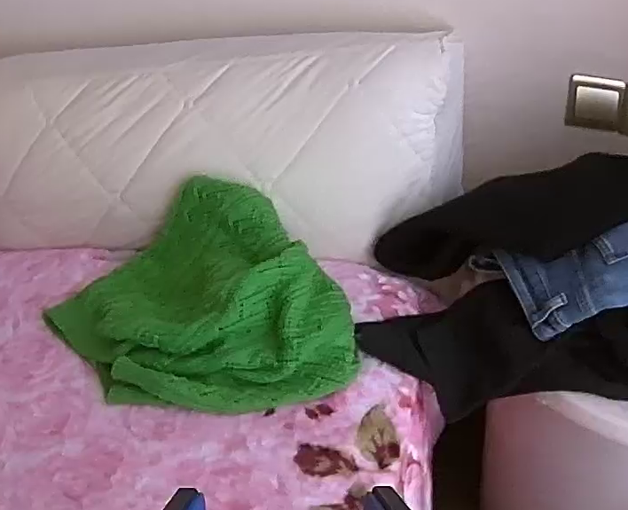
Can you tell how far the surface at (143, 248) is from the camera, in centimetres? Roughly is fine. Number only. 94
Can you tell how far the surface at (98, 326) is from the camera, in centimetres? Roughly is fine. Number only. 77
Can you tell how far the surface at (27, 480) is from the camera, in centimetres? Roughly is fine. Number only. 65
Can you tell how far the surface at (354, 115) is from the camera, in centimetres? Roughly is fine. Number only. 82
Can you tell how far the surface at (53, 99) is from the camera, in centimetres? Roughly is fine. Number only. 90
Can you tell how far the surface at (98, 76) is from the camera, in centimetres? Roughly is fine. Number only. 90
